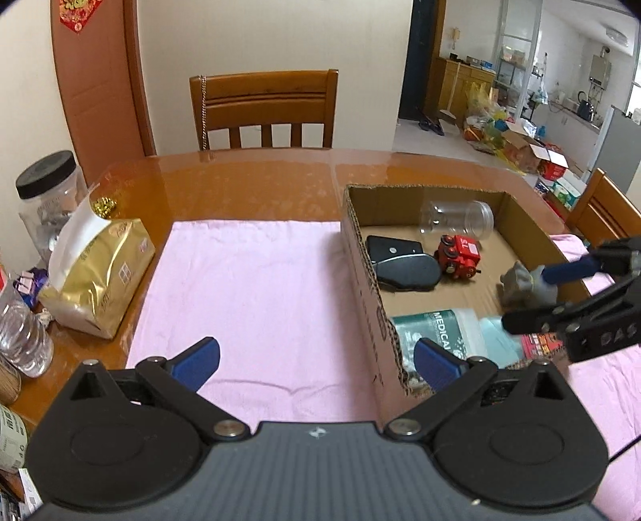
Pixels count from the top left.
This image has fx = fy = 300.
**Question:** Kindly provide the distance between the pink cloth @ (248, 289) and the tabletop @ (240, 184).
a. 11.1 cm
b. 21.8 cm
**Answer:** b

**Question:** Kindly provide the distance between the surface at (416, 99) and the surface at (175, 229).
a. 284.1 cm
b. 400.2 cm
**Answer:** b

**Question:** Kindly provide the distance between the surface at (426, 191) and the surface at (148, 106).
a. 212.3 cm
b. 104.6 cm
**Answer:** a

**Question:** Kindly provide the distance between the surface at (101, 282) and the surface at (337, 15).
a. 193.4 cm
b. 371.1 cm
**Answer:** a

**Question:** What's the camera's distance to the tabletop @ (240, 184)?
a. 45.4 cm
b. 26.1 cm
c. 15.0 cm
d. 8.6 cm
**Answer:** a

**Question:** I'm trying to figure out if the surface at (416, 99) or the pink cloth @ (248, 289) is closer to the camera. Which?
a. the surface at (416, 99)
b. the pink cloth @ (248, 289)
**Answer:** b

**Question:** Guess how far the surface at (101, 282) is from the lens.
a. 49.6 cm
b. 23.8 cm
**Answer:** b

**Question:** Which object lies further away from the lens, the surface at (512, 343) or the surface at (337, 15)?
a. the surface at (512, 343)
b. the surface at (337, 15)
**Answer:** b

